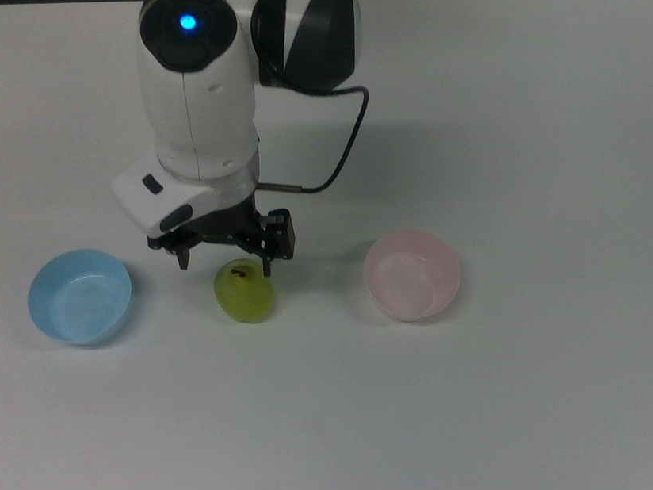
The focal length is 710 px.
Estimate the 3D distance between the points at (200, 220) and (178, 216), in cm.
5.4
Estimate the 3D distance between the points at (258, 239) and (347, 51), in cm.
23.6
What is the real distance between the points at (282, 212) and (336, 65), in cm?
17.9
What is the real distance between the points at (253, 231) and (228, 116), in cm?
19.5
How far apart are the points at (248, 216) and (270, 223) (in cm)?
3.4
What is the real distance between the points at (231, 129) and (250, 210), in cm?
13.9
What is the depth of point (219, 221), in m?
0.656
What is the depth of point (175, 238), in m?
0.754
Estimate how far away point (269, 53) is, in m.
0.580
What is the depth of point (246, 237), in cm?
72.4
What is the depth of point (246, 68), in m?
0.526
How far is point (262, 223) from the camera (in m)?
0.712
